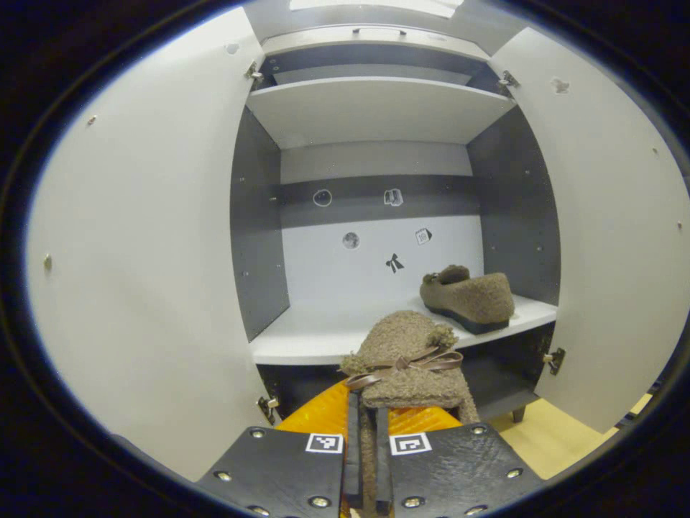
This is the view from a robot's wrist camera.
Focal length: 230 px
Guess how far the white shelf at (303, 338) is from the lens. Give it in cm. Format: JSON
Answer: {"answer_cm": 31.1}
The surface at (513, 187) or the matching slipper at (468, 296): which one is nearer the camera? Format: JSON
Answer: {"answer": "matching slipper at (468, 296)"}
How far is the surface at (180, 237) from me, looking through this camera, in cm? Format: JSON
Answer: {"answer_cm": 16.3}
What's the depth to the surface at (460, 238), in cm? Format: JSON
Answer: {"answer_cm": 52.3}
